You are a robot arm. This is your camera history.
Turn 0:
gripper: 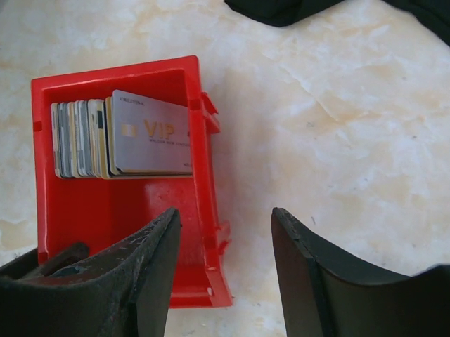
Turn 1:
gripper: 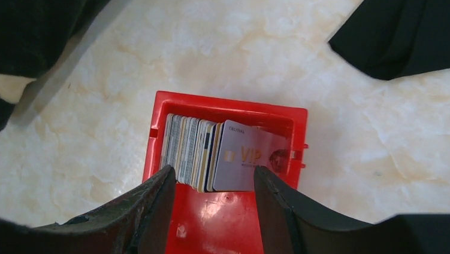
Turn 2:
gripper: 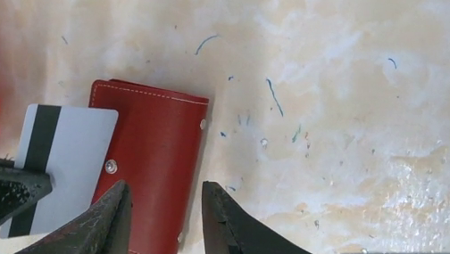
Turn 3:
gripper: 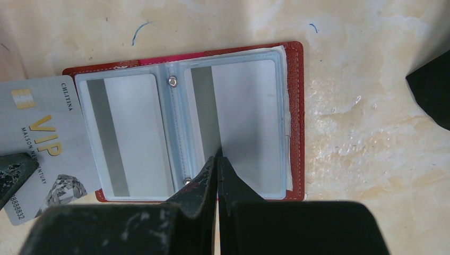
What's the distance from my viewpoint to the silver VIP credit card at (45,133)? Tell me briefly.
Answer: Depth: 14.2 cm.
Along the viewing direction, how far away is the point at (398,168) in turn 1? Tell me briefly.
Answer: Depth: 24.4 cm.
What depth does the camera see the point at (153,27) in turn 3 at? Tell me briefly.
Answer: Depth: 14.5 cm.
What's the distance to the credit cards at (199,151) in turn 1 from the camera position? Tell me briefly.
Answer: The camera is 20.4 cm from the credit cards at (199,151) in turn 1.
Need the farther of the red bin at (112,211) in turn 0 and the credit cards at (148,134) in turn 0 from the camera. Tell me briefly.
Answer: I think the red bin.
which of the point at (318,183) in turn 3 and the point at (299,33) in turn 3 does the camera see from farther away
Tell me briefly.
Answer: The point at (318,183) in turn 3, by depth.
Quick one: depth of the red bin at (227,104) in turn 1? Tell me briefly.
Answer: I'd estimate 19.9 cm.
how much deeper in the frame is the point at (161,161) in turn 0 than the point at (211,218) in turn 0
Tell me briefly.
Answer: Looks like 4.0 cm.
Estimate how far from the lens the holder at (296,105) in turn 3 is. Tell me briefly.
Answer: About 14.1 cm from the camera.
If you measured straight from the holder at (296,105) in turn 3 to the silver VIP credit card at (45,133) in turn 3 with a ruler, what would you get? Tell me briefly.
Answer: Roughly 15.7 cm.
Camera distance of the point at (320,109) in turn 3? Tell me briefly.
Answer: Maybe 14.3 cm.
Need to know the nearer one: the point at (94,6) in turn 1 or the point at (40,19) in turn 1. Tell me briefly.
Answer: It's the point at (40,19) in turn 1.
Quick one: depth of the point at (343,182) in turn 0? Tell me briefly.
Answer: Its depth is about 25.6 cm.
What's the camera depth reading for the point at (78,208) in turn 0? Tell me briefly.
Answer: 23.0 cm or so.
